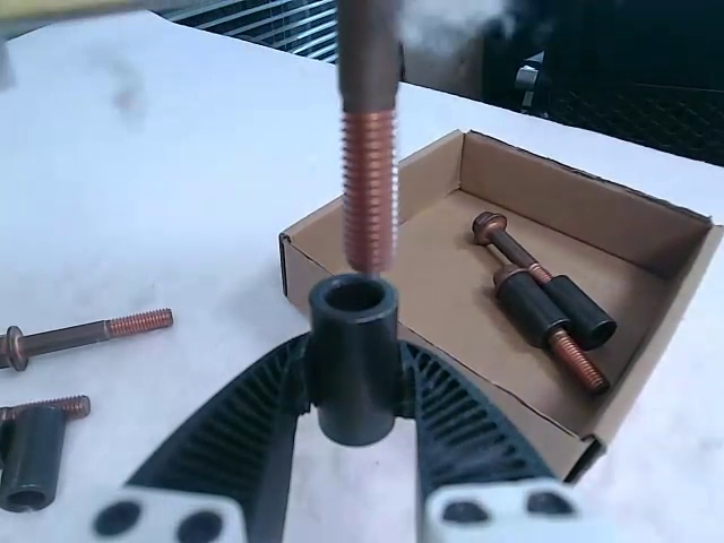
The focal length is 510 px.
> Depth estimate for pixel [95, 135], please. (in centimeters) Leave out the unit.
38.9
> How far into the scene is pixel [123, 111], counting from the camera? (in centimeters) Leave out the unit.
42.0
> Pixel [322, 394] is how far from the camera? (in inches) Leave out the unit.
4.8
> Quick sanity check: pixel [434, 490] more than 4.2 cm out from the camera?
Yep.
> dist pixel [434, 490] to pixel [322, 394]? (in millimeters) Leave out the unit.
48
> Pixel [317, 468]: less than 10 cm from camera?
Nope.
